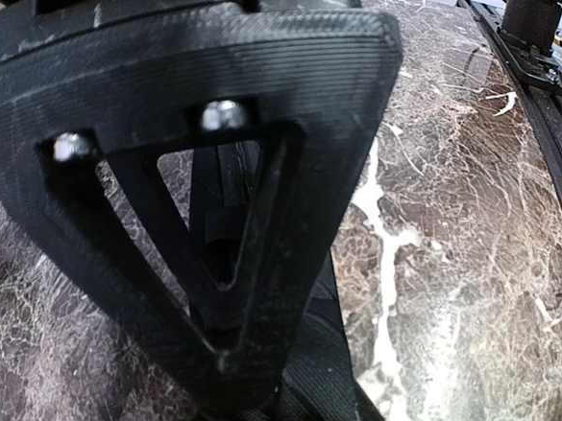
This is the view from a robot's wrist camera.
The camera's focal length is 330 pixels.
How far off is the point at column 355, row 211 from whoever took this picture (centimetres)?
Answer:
around 14.3 cm
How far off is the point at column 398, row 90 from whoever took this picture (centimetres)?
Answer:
around 20.8 cm
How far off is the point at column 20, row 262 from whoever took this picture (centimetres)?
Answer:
around 13.4 cm
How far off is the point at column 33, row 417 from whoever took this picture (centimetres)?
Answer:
around 8.6 cm
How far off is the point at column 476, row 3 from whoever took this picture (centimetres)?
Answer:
around 39.5 cm
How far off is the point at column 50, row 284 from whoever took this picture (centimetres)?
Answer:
around 12.6 cm
